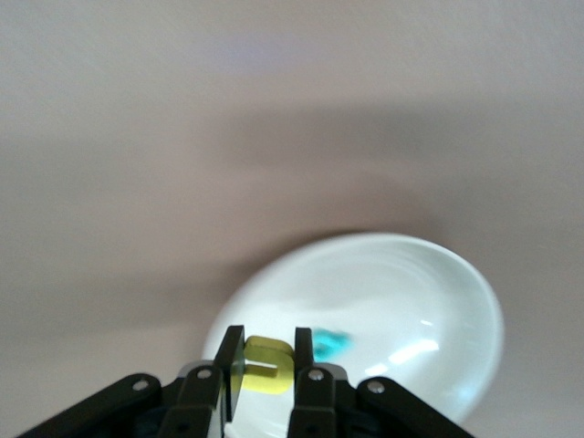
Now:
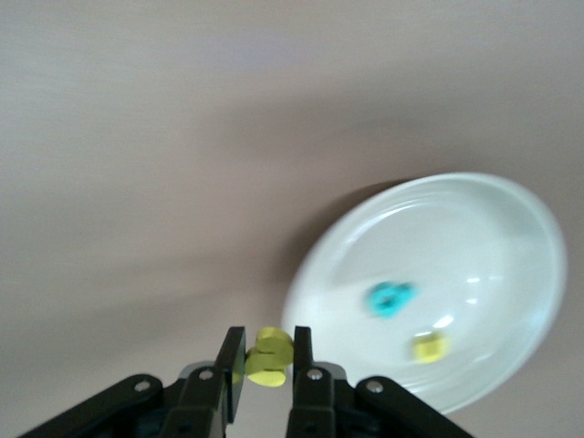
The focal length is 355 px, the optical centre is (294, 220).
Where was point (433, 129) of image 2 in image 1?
[392, 183]
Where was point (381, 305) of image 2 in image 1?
hidden
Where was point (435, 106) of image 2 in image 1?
[397, 160]
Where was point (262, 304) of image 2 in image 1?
[183, 328]
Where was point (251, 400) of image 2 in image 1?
hidden
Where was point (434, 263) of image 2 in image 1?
[371, 318]
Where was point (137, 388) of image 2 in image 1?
on the gripper
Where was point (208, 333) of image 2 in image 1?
[121, 348]
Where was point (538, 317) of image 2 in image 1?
[469, 391]
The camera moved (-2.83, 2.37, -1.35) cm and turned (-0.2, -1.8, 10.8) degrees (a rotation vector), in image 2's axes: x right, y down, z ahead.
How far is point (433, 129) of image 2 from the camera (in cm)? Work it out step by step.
Same point in image 1: (392, 183)
Lens distortion: small
With the camera's turn undone = (392, 183) rotated by (0.2, 1.8, -10.8) degrees = (395, 162)
Shift in x = 395 - 433 = -38 px
Pixels from centre = 395 - 294 = 101 px
Depth = (focal length * move right - pixels from centre * move ahead) / shift = (355 * (-2.83) - 101 * (-1.35)) / (-38) = (-1004.65 - (-136.35)) / (-38) = -868.3 / (-38) = 22.8 cm
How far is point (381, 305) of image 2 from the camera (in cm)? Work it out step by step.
Same point in image 1: hidden, so can't triangulate
Depth by eye ≈ 25.1 cm
